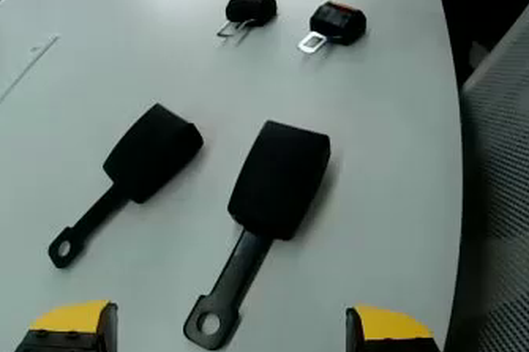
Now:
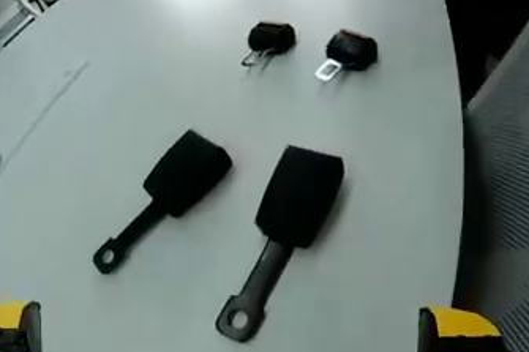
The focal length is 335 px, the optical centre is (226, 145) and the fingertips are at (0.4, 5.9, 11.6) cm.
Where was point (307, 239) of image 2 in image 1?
[288, 229]
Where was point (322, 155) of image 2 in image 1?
[306, 132]
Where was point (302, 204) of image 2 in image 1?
[283, 189]
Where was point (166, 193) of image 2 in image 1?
[129, 175]
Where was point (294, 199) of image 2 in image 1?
[274, 184]
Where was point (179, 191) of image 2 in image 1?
[143, 174]
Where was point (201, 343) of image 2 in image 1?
[167, 350]
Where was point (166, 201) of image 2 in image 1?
[129, 185]
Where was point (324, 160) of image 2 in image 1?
[308, 138]
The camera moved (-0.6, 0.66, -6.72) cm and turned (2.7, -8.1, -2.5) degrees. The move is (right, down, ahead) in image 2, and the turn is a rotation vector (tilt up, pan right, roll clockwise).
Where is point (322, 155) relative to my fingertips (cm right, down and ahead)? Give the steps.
Match in image 1: (306, 132)
Lens distortion: too large to triangulate
Depth ~ 25.3 cm
Right of the camera ~ 7.5 cm
Down from the camera ~ 0.8 cm
From the fingertips = (right, down, depth) - fingertips = (7.5, 0.8, 25.3) - (0.4, 5.9, 11.6) = (7.1, -5.1, 13.7) cm
Would closing now pinch that exact spot? no
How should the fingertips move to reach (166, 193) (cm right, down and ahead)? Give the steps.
Match in image 1: (129, 175)
Lens distortion: too large to triangulate
Depth ~ 28.7 cm
Right of the camera = (x - centre x) * depth / focal length = (166 - 226) * 28.7 / 335 = -5.1 cm
Down from the camera = (y - centre y) * depth / focal length = (193 - 145) * 28.7 / 335 = 4.1 cm
From the fingertips = (right, down, depth) - fingertips = (-5.1, 4.1, 28.7) - (0.4, 5.9, 11.6) = (-5.5, -1.8, 17.1) cm
Would closing now pinch that exact spot? no
